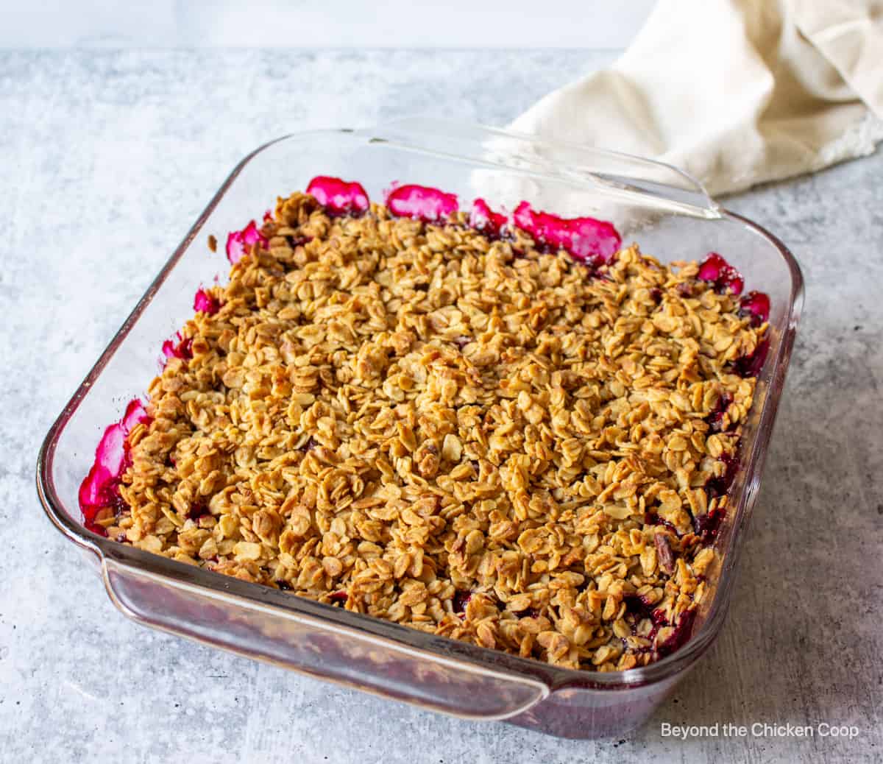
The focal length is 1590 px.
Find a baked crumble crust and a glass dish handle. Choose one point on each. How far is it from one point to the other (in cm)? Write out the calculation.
Baked crumble crust: pixel (450, 432), depth ≈ 56.9 cm
Glass dish handle: pixel (317, 648), depth ≈ 50.4 cm
Difference across the image ≈ 7.9 cm
Depth difference = 56.9 − 50.4 = 6.5 cm
Distance = √(difference across the image² + depth difference²) = √(7.9² + 6.5²) = 10.2 cm
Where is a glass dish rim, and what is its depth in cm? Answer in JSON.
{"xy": [375, 623], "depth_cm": 48.8}
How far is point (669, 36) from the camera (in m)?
0.737
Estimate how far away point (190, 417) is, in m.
0.578
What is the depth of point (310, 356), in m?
0.591
